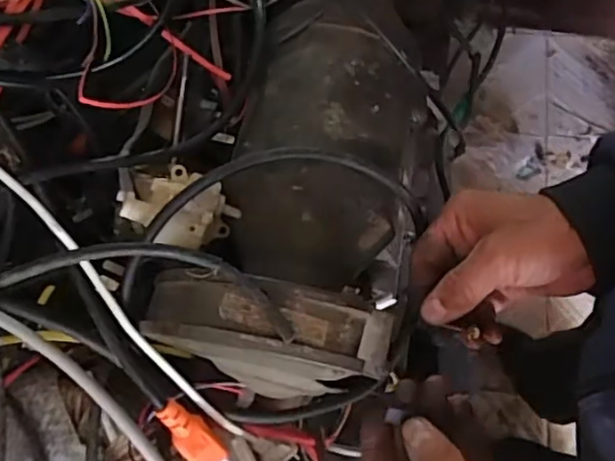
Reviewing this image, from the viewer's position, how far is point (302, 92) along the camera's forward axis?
421 millimetres

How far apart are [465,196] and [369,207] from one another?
0.201 feet

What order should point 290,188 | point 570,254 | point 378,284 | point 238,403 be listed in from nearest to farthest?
point 570,254 < point 290,188 < point 238,403 < point 378,284

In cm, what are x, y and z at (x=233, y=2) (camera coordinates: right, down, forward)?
(-5.8, -18.2, 47.8)

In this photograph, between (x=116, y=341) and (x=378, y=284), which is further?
(x=378, y=284)

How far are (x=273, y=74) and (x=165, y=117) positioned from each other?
12.1 cm

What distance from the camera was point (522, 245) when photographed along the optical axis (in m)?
0.365

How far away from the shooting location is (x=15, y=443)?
0.401 m

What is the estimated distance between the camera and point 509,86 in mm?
1603

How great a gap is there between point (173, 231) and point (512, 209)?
210 millimetres

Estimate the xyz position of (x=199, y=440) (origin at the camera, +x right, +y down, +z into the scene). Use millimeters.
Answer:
(-67, 128, 411)

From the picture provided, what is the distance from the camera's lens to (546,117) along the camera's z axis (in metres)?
1.569

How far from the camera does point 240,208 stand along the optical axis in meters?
0.425

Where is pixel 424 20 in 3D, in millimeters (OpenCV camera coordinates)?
(112, -202, 580)

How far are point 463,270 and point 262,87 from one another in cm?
18.6

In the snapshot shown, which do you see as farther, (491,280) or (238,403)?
(238,403)

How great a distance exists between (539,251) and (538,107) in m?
1.354

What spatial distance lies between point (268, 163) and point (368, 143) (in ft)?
0.232

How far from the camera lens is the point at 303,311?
0.348m

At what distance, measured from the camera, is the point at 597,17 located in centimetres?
88.1

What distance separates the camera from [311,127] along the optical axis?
40.9 centimetres

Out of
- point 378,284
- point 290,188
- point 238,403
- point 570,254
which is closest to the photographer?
point 570,254

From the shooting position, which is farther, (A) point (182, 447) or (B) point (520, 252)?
(A) point (182, 447)
